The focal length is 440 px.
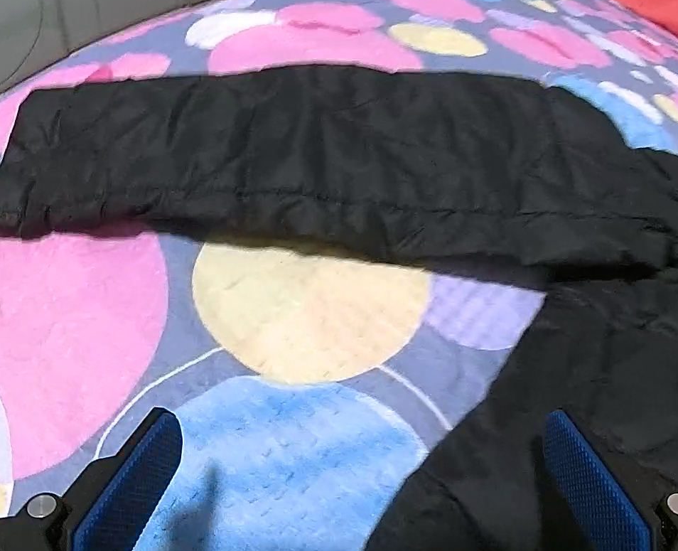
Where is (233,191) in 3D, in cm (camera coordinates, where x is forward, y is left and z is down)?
(19.5, 4.9, -3.9)

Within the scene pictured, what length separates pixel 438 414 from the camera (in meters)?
0.152

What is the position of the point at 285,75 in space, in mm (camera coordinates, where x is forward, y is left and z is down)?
(251, 34, -124)

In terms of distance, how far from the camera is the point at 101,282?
6.89 inches

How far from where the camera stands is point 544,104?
23.6cm

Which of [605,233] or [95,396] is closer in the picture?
[95,396]

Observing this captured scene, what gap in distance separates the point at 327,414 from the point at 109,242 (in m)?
0.132

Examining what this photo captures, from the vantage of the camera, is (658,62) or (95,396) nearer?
(95,396)

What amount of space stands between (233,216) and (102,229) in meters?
0.072

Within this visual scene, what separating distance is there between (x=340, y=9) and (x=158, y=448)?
454 millimetres

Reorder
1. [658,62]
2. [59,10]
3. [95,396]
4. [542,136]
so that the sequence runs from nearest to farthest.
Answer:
1. [95,396]
2. [542,136]
3. [658,62]
4. [59,10]

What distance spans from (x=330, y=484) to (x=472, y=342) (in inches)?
3.18

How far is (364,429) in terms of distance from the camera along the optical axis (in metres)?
0.148

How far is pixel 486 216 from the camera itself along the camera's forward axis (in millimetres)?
195

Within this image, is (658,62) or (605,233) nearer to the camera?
(605,233)

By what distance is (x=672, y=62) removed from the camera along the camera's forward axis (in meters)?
0.557

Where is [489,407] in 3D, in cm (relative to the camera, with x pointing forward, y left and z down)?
(13.2, -4.9, 4.3)

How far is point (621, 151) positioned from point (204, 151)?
9.20 inches

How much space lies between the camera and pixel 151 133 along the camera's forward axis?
213 mm

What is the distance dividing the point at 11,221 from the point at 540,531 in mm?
269

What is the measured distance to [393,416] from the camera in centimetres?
15.1

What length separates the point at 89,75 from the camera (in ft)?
0.962

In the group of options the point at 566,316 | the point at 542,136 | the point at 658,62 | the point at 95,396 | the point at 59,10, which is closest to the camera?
the point at 95,396
